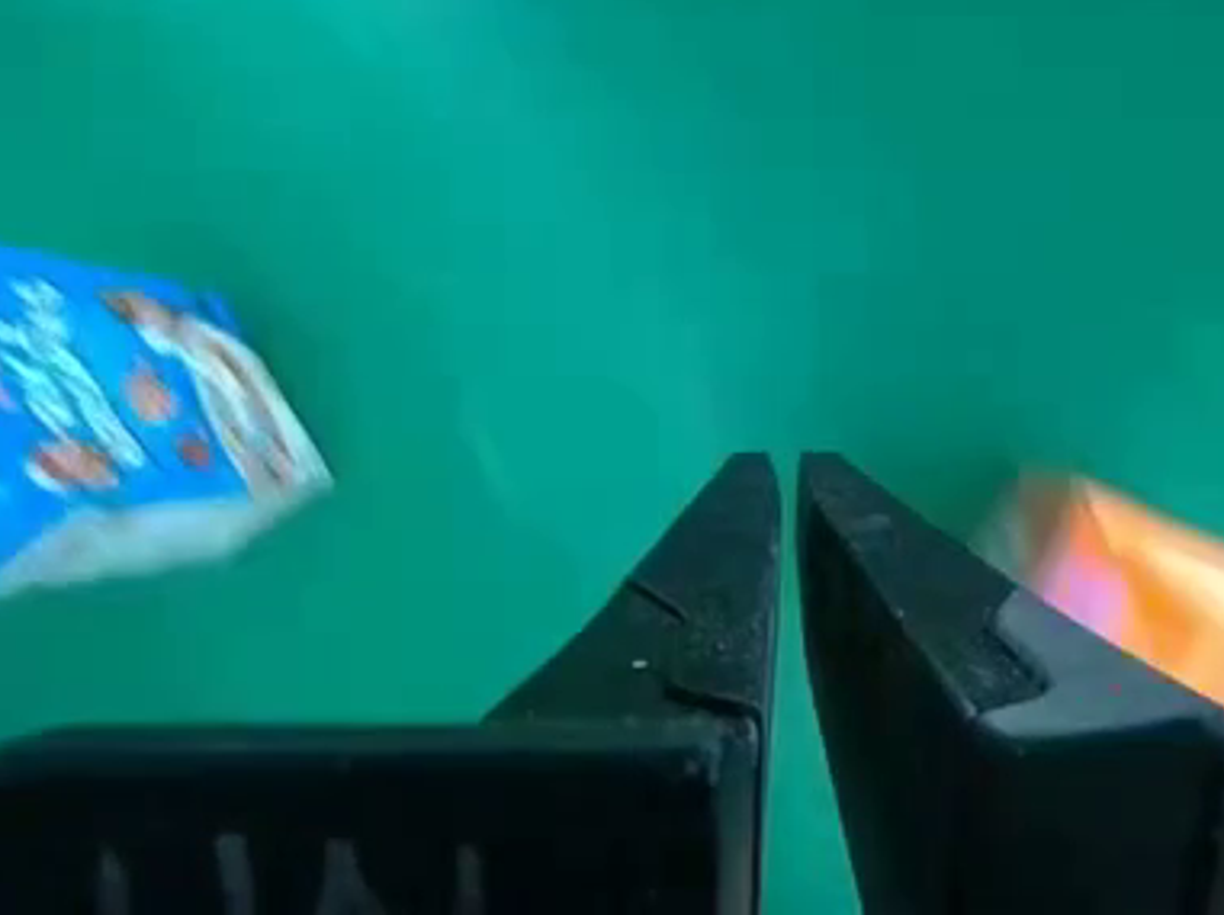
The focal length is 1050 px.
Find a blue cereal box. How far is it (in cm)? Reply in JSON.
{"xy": [36, 435], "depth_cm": 22.1}
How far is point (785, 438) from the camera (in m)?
0.29
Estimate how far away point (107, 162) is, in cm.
34.9
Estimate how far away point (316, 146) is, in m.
0.33
